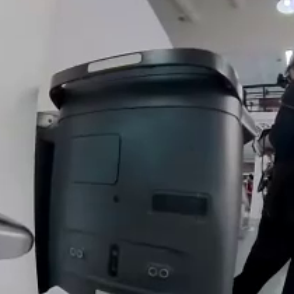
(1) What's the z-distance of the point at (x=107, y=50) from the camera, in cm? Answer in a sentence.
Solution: The distance between the lens and the point at (x=107, y=50) is 204.1 cm.
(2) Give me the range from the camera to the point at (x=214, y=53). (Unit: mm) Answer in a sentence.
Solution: The estimated depth of the point at (x=214, y=53) from the camera is 442 mm.
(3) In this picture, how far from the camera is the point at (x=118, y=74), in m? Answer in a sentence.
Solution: The point at (x=118, y=74) is at a depth of 0.489 m.
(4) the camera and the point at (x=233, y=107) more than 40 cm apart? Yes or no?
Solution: Yes
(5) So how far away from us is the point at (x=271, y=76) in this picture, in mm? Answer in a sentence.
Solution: Looking through the camera, the point at (x=271, y=76) is about 5267 mm away.
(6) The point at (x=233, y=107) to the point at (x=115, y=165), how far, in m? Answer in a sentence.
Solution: distance from the point at (x=233, y=107) to the point at (x=115, y=165) is roughly 0.305 m
